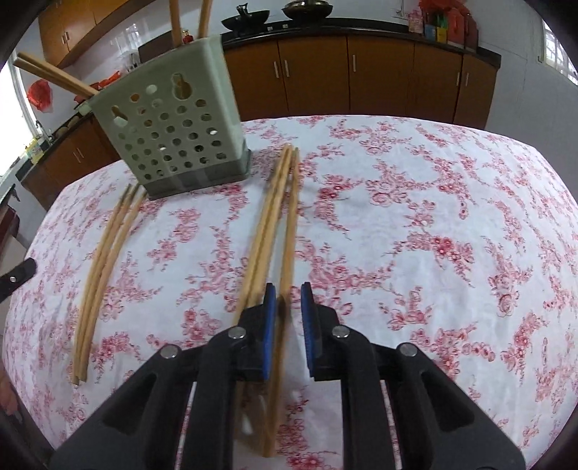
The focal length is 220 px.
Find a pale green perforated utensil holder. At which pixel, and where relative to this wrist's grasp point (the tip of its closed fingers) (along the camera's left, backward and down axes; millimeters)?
(173, 134), offset (104, -36, -128)

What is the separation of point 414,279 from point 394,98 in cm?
140.8

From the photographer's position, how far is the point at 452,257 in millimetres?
133

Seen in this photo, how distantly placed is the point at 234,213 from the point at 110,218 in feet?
0.601

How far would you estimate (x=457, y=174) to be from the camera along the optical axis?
7.40 inches

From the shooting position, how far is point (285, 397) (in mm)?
99

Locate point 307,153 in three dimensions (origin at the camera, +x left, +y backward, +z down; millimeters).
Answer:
(-21, -230, -90)

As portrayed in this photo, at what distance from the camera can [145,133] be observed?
0.158 meters

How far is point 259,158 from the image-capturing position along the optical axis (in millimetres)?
237

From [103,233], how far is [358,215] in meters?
0.289

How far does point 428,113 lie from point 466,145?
1301 mm

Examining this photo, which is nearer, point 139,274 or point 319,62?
point 139,274

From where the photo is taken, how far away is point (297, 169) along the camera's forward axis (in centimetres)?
21.2

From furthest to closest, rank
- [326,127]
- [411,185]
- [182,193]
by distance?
[326,127]
[182,193]
[411,185]

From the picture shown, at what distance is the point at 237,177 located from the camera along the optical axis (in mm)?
215

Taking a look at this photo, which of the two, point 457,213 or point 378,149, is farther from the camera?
point 378,149

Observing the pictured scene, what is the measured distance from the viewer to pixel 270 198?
18.8 cm

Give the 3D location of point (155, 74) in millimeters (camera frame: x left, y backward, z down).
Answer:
(102, -114, -125)
